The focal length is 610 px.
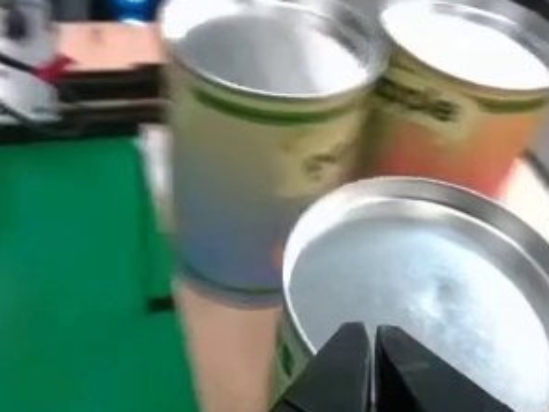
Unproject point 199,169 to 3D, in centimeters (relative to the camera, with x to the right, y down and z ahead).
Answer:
(-2.3, -1.1, 19.1)

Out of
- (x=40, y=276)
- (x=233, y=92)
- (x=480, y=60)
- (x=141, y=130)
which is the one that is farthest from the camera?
(x=141, y=130)

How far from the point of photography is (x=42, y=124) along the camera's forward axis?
480 mm

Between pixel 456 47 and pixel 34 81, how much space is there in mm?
389

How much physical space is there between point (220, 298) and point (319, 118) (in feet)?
0.282

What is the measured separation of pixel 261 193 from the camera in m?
0.189

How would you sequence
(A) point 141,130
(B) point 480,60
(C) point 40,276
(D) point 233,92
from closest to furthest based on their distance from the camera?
(D) point 233,92
(B) point 480,60
(C) point 40,276
(A) point 141,130

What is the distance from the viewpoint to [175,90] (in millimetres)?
180

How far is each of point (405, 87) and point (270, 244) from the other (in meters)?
0.067

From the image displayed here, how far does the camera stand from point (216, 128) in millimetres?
176

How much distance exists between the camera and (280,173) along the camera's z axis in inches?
7.23

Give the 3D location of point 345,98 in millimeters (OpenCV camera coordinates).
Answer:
(20, -30, 173)

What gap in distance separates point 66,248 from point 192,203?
24.6cm

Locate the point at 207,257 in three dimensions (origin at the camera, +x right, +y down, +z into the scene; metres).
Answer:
(-0.023, 0.018, 0.217)

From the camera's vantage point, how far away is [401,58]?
0.191 meters

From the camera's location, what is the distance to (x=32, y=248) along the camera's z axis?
1.370ft

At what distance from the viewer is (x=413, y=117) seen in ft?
0.650

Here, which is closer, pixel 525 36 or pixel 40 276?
pixel 525 36

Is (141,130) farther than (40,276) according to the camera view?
Yes

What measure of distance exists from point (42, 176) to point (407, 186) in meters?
0.378

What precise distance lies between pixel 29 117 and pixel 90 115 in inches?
1.76

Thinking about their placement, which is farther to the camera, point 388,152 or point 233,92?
point 388,152

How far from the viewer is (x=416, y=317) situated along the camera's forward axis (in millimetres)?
125
